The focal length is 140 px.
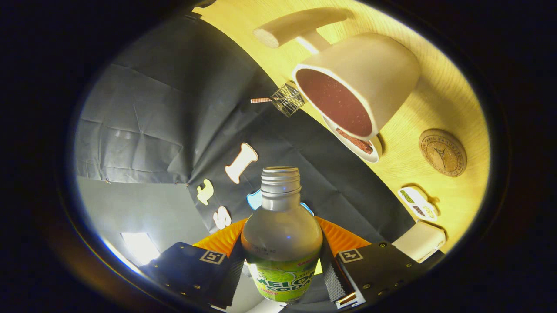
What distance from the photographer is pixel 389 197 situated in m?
0.481

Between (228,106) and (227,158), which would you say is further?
(227,158)

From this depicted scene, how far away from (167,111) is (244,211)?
0.832m

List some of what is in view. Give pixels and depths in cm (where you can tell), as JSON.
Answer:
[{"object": "white block", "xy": [420, 239]}, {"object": "uncapped bottle", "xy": [281, 243], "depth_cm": 8.1}, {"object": "round cork coaster", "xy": [442, 152]}, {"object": "yellow wooden table", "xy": [434, 100]}, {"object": "small white dish", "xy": [360, 146]}, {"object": "small patterned dish", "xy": [416, 201]}]

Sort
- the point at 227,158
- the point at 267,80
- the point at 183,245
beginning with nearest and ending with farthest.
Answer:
the point at 183,245
the point at 267,80
the point at 227,158

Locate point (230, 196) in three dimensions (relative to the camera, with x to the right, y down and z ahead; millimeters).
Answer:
(-355, 276, 918)

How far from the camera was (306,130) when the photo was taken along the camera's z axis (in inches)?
28.82

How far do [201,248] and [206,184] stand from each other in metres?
1.185

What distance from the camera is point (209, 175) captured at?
1.065 m

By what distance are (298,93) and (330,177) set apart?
437 millimetres

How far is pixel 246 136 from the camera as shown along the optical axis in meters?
0.927

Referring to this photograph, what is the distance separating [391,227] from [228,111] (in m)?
1.153

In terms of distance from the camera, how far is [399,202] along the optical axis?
45.0cm

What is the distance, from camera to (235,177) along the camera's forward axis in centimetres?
92.1

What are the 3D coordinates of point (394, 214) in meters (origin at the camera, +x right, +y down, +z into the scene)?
(0.502, 0.273, 0.448)

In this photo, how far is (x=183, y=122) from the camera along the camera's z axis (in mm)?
685

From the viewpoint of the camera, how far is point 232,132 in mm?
934

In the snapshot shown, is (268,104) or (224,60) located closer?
(224,60)
